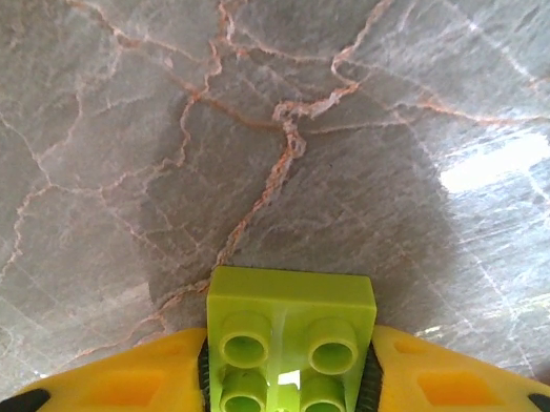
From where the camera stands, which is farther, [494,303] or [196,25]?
[494,303]

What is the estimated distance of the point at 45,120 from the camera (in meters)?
0.071

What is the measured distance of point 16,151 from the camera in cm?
7.5

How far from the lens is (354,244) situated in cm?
8.0

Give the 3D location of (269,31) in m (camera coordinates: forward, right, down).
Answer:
(0.063, -0.001, -0.027)

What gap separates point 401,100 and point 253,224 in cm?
3.5

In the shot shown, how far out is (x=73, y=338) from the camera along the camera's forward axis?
3.80 inches

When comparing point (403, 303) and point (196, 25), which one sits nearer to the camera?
point (196, 25)

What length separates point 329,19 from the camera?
61 mm

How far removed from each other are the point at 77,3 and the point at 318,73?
38mm

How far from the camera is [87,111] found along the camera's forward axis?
7.0 cm

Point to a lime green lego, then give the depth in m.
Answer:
[290, 304], 0.077 m

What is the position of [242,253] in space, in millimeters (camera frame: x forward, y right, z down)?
(83, -6, 9)

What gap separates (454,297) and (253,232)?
0.044 metres

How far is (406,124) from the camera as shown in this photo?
0.224 feet

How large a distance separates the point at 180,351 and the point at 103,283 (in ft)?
0.078

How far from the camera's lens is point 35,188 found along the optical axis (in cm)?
7.8
